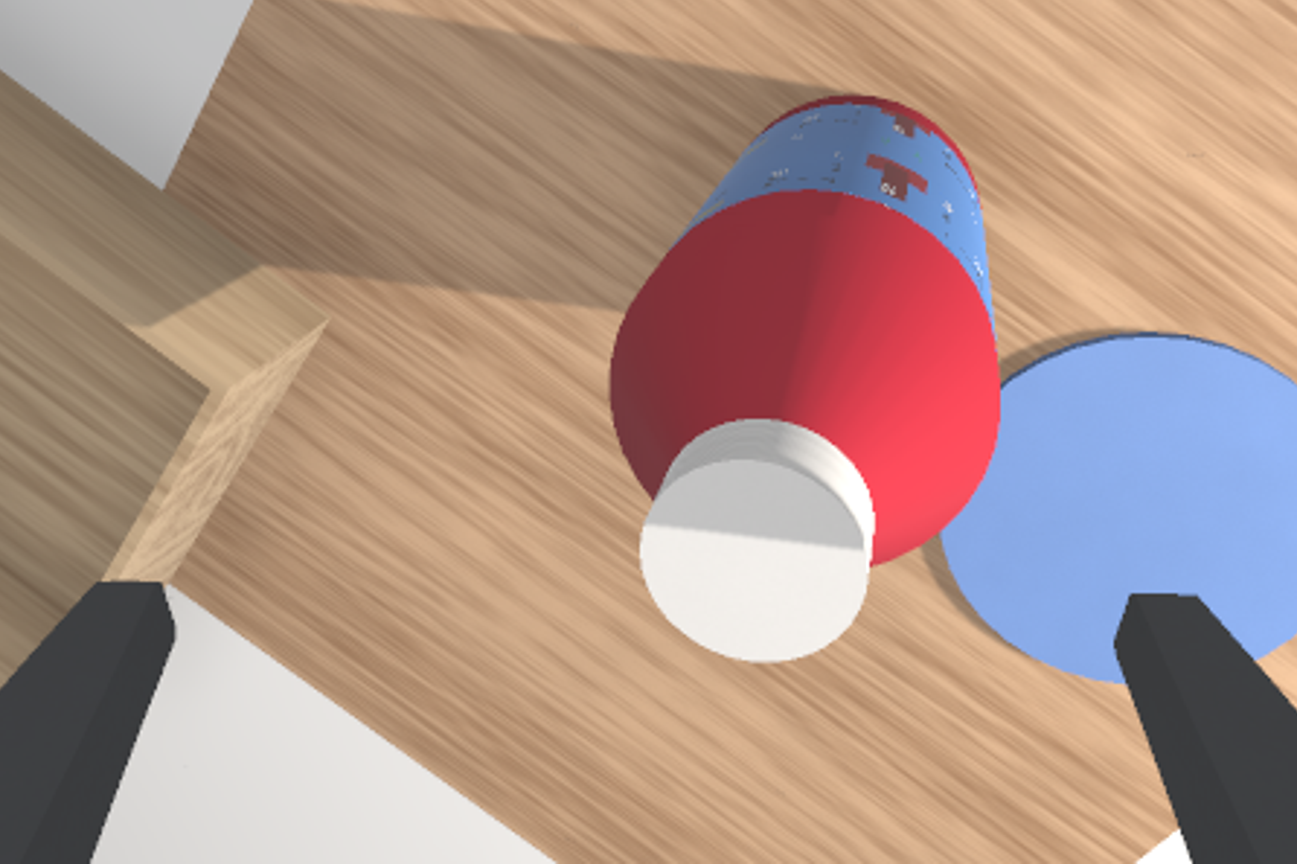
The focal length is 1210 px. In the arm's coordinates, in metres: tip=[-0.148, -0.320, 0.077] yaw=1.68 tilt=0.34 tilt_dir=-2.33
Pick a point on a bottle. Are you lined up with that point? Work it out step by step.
Bottle: pixel (806, 370)
Going straight down, the gripper lands at: (682, 514)
Offset right in the image ~ 0.013 m
Offset up in the image ~ 0.011 m
Image right, in the arm's axes = (cos(yaw), sin(yaw)) = (cos(1.68), sin(1.68)) = (-0.109, 0.994)
Image up, in the arm's axes = (-sin(yaw), cos(yaw)) = (-0.994, -0.109)
Move = offset right * image right + offset up * image up = 0.013 * (-0.109, 0.994) + 0.011 * (-0.994, -0.109) = (-0.012, 0.012) m
Target = tip + move = (-0.148, -0.320) + (-0.012, 0.012) = (-0.160, -0.308) m
Distance to move = sqrt((-0.012)**2 + 0.012**2) = 0.017 m
Lined up (within 0.02 m)? 0.017 < 0.02, so yes
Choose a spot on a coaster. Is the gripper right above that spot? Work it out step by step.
Coaster: pixel (1153, 498)
Going straight down, the gripper lands at: (682, 514)
Offset right in the image ~ 0.094 m
Offset up in the image ~ -0.075 m
Image right, in the arm's axes = (cos(yaw), sin(yaw)) = (cos(1.68), sin(1.68)) = (-0.109, 0.994)
Image up, in the arm's axes = (-sin(yaw), cos(yaw)) = (-0.994, -0.109)
Move = offset right * image right + offset up * image up = 0.094 * (-0.109, 0.994) + (-0.075) * (-0.994, -0.109) = (0.064, 0.102) m
Target = tip + move = (-0.148, -0.320) + (0.064, 0.102) = (-0.084, -0.218) m
Distance to move = sqrt(0.064**2 + 0.102**2) = 0.120 m
Lined up (within 0.02 m)? 0.120 >= 0.02, so no
